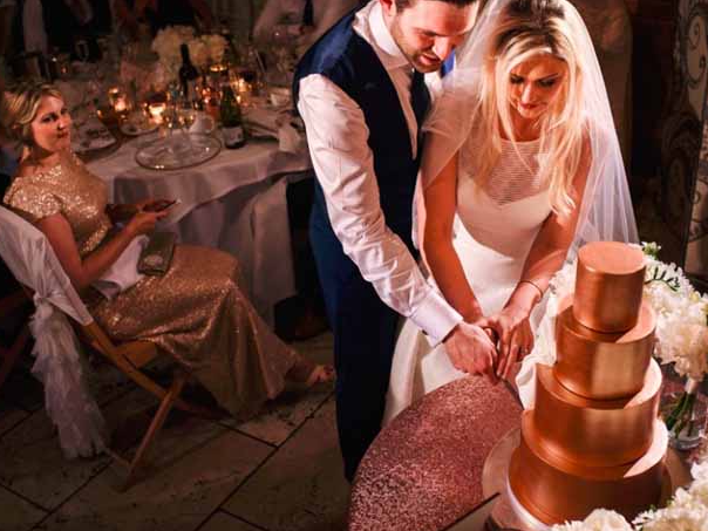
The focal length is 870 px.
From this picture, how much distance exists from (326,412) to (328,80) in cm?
144

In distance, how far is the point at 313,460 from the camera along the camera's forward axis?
2.94m

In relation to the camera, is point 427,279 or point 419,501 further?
point 427,279

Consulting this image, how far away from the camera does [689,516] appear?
43.3 inches

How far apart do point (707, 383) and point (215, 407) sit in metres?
2.02

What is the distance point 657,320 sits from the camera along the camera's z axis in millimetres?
1430

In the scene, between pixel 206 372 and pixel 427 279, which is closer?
pixel 427 279

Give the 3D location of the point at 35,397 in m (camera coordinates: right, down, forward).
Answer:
(-1.20, 0.50, 3.32)

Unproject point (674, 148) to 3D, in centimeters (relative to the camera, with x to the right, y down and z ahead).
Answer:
(137, -50, 372)

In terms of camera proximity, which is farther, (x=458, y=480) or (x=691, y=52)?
(x=691, y=52)

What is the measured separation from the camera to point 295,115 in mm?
3395

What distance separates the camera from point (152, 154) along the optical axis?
323 centimetres

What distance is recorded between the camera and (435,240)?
232cm

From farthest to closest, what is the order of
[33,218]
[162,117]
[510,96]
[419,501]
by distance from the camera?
1. [162,117]
2. [33,218]
3. [510,96]
4. [419,501]

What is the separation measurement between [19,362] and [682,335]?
2794 millimetres

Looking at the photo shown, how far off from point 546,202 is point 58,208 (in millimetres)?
1471

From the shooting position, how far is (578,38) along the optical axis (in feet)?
6.70

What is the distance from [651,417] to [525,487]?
0.24 metres

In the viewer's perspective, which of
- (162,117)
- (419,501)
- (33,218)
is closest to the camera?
(419,501)

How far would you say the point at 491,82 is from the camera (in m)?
2.13

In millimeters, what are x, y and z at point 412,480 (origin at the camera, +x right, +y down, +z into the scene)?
(107, 395, 1613)

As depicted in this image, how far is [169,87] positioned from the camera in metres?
3.51

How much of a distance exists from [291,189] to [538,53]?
76.5 inches
